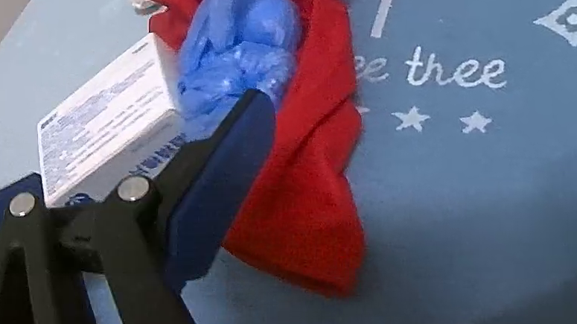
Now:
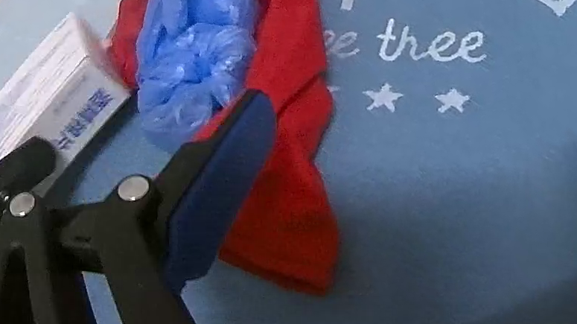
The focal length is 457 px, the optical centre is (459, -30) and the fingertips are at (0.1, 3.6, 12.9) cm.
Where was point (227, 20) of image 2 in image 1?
[273, 41]
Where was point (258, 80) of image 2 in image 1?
[294, 98]
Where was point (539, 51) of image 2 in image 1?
[555, 78]
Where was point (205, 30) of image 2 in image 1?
[252, 49]
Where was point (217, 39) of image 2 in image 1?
[264, 59]
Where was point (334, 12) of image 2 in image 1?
[365, 39]
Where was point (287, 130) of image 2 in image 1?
[317, 146]
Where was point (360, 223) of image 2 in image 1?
[385, 232]
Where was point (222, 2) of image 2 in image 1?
[268, 24]
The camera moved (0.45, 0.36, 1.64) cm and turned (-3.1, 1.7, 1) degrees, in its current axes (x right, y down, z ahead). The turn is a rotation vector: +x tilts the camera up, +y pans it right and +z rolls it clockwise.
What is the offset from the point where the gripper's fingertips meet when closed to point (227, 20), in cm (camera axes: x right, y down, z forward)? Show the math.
Match in image 1: (273, 41)
Lens distortion: too large to triangulate
Estimated depth ≈ 16.2 cm
Right of the camera ≈ -9.1 cm
Down from the camera ≈ 2.0 cm
From the fingertips = (right, down, depth) - fingertips = (-9.1, 2.0, 16.2) - (0.1, 3.6, 12.9) = (-9.2, -1.6, 3.3) cm
Would the fingertips close on that exact spot? no
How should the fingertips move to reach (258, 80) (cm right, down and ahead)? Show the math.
Match in image 1: (294, 98)
Lens distortion: too large to triangulate
Estimated depth ≈ 14.9 cm
Right of the camera ≈ -7.2 cm
Down from the camera ≈ 3.9 cm
From the fingertips = (right, down, depth) - fingertips = (-7.2, 3.9, 14.9) - (0.1, 3.6, 12.9) = (-7.3, 0.3, 2.0) cm
Would the fingertips close on that exact spot? no
